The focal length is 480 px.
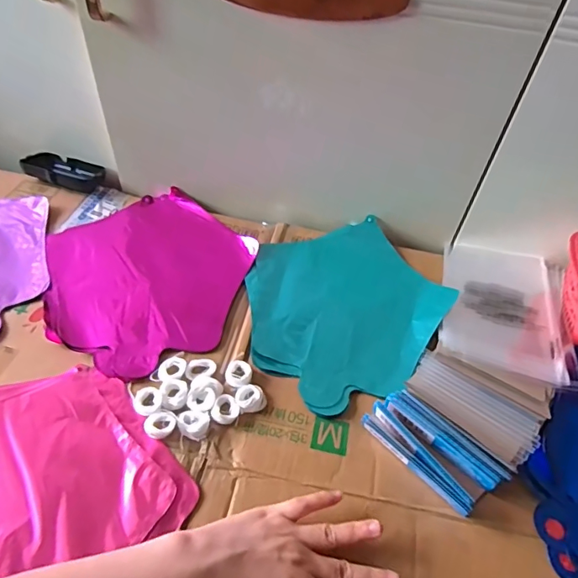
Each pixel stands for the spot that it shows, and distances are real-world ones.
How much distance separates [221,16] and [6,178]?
1.247 feet

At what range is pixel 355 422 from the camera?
0.465 m

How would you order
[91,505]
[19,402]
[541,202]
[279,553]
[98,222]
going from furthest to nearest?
[541,202] > [98,222] > [19,402] > [91,505] > [279,553]

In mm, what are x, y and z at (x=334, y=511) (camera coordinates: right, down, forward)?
(38, 187, 401)

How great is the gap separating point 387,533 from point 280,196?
447 millimetres

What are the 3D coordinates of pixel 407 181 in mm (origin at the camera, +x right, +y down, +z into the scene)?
(172, -157, 696)

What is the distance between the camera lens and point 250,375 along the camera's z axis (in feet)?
1.580

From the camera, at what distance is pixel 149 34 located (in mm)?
517

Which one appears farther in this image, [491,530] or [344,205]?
[344,205]

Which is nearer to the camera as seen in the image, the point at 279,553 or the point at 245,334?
the point at 279,553

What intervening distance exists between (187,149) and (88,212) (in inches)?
6.32

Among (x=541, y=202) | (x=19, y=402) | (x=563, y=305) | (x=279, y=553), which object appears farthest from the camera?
(x=541, y=202)

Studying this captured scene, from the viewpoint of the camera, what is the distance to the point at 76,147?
0.687 meters

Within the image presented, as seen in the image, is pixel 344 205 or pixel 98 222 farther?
pixel 344 205

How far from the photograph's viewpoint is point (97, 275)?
56.0 centimetres

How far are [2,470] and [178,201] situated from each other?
386mm

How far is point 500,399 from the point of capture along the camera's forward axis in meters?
0.480

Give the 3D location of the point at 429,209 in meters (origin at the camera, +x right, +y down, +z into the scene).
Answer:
(0.206, -0.116, 0.701)

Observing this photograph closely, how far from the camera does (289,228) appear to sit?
649 millimetres

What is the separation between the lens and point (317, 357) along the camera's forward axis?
506mm

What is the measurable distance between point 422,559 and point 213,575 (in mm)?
178

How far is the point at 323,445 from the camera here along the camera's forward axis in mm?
449

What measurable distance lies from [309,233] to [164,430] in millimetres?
324
